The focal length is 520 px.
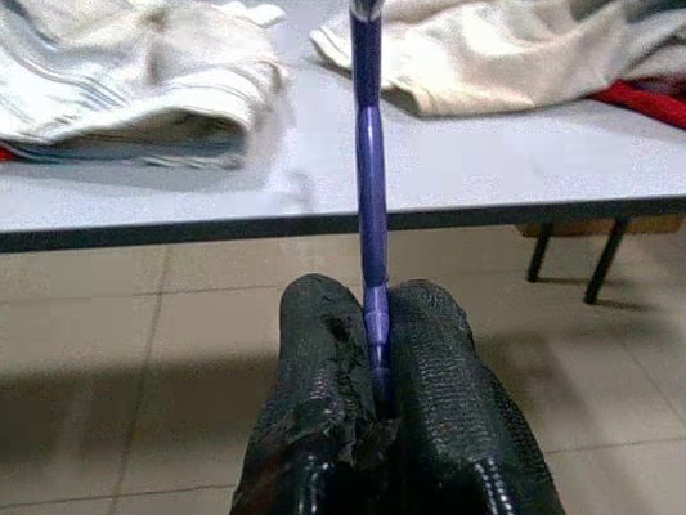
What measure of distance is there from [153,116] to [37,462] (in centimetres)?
86.3

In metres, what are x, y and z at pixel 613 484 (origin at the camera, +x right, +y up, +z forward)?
(0.480, -0.404, 0.924)

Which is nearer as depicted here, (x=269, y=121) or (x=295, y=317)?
(x=295, y=317)

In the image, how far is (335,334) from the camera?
0.075 meters

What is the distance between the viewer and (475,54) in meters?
0.475

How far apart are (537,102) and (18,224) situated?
0.398 m

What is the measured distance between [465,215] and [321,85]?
9.14 inches

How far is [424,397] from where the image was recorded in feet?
0.209

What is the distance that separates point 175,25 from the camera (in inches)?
16.88

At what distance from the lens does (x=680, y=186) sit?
351 millimetres

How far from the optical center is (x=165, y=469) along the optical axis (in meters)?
0.925

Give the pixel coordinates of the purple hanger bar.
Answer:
(367,161)

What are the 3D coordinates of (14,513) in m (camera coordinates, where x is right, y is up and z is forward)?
(-0.545, -0.425, 0.855)

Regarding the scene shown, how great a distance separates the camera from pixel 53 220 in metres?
0.287

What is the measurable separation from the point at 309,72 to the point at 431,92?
0.139 m

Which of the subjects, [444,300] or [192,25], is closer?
[444,300]

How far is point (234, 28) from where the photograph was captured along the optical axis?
0.445m

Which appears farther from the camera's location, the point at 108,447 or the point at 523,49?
the point at 108,447
